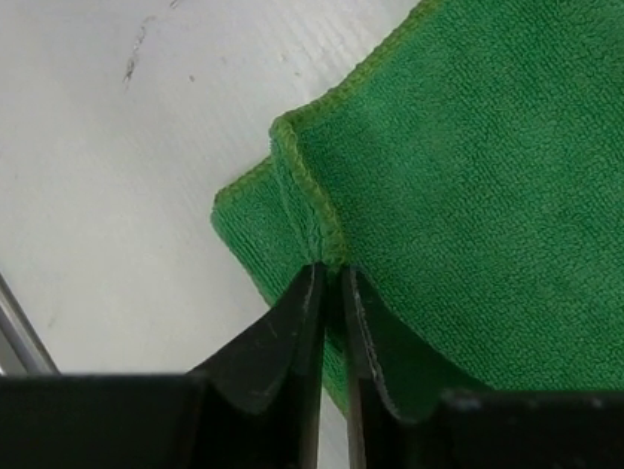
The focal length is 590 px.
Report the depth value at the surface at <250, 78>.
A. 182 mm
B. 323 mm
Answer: A
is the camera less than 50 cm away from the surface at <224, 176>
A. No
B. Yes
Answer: B
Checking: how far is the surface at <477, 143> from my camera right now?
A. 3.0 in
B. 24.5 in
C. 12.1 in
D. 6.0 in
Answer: D
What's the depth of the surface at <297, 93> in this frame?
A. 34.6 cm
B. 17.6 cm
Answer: B
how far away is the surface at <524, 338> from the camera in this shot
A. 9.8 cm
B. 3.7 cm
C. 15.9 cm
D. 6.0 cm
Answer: C
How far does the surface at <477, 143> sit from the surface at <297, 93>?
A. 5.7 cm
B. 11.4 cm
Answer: A
